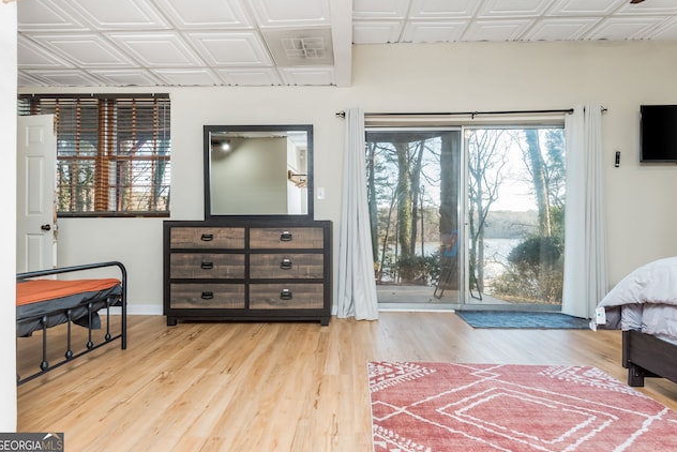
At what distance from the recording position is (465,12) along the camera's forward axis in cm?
289

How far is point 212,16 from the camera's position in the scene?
103 inches

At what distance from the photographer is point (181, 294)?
3.24m

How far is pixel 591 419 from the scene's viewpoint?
1.63m

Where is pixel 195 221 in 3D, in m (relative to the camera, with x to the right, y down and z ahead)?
(-1.35, -0.05, 3.29)

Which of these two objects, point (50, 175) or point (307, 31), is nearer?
point (307, 31)

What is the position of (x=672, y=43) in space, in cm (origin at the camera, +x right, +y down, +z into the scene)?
(335, -183, 350)

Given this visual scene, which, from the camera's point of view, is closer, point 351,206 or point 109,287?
point 109,287

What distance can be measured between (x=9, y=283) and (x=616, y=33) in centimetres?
477

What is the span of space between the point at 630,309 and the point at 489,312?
1788 mm

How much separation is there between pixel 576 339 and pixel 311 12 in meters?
3.31

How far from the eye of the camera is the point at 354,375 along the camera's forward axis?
2120 mm

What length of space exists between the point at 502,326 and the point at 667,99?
287 cm

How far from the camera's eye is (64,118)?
12.3 feet

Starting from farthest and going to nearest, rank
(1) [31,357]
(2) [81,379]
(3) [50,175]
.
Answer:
(3) [50,175] > (1) [31,357] > (2) [81,379]

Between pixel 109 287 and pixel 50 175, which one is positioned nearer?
pixel 109 287

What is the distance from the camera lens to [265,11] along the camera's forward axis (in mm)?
2538

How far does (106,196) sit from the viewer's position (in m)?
3.73

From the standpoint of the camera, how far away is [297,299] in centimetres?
322

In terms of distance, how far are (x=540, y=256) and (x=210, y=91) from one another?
13.0 ft

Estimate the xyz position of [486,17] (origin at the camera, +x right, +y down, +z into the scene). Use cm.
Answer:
(127, -178, 298)

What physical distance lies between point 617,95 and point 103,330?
17.9ft

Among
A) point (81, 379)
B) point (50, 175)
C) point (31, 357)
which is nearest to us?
point (81, 379)
